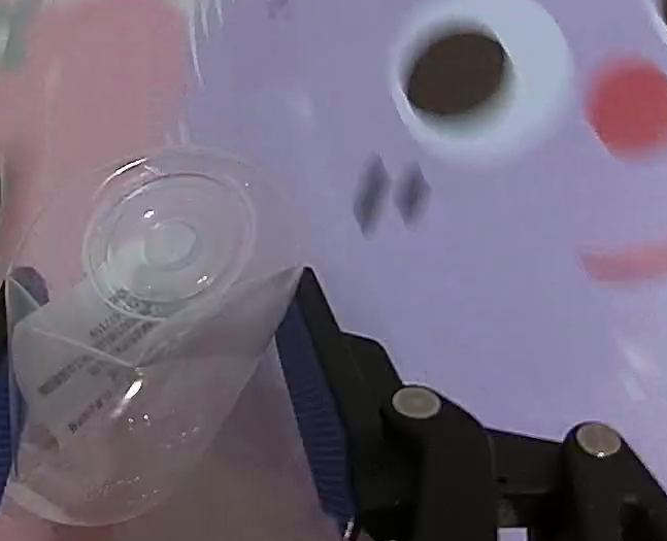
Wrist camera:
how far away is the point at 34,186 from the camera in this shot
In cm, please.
26.1 cm
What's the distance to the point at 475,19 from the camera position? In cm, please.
20.3 cm
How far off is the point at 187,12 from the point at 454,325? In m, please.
0.171 m
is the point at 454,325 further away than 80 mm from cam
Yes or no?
yes
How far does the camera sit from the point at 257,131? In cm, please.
22.5 cm
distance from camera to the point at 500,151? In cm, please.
19.3 cm
